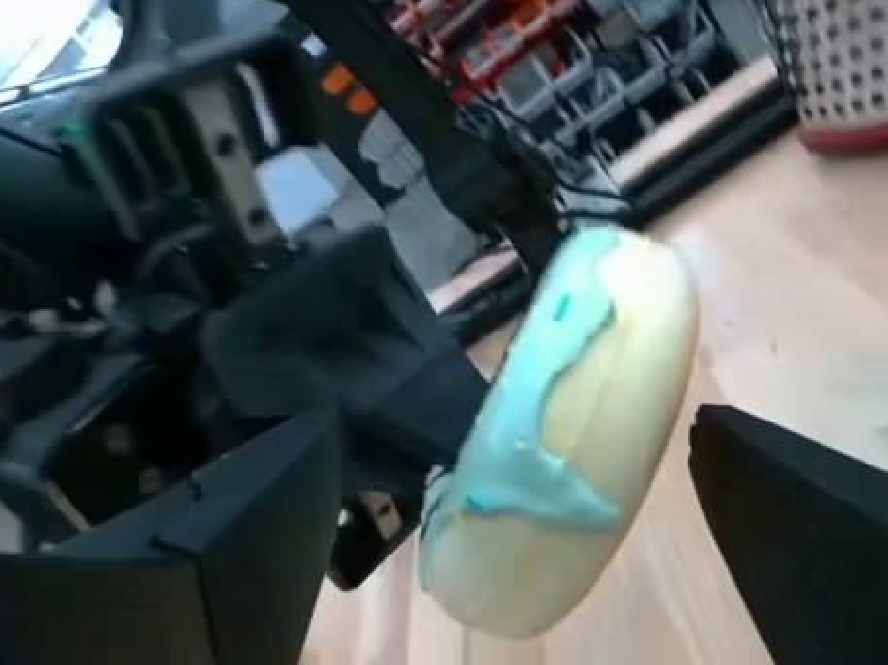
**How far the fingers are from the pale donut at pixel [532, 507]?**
1.4 cm

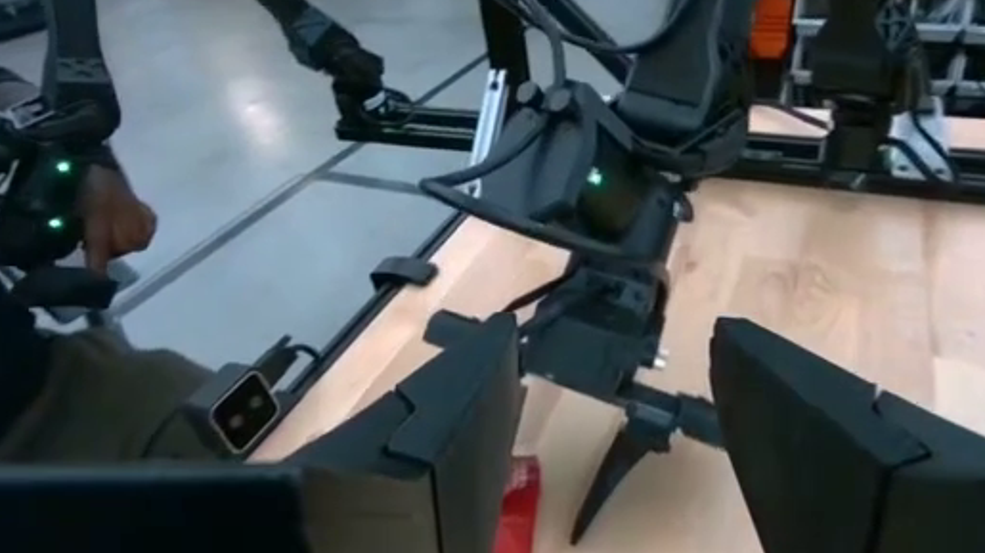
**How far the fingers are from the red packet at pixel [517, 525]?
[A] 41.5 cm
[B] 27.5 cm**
[B] 27.5 cm

